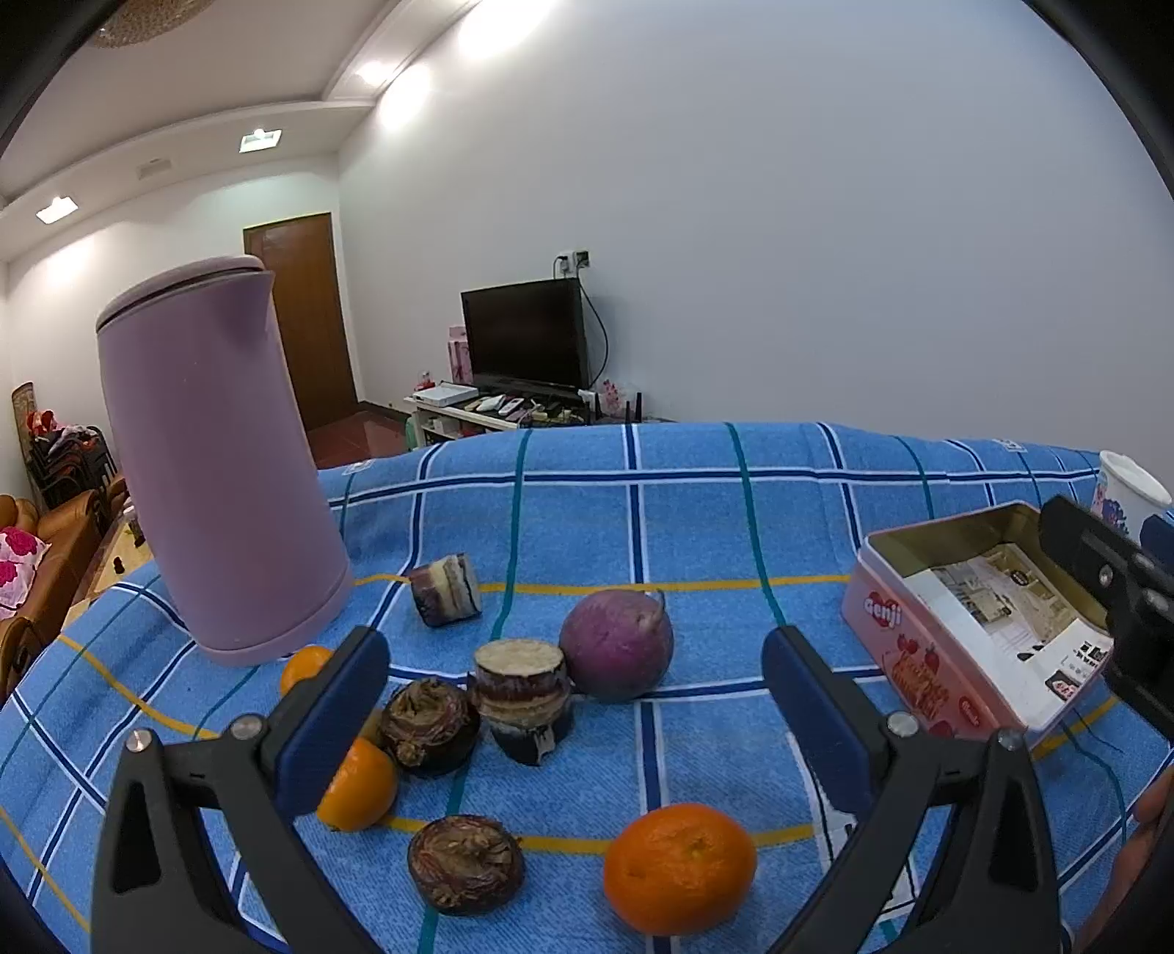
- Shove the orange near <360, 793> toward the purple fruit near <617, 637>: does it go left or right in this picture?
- Right
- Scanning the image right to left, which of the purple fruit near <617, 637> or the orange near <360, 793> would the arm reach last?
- The orange
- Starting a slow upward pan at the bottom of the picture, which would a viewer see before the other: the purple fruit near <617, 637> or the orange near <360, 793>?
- The orange
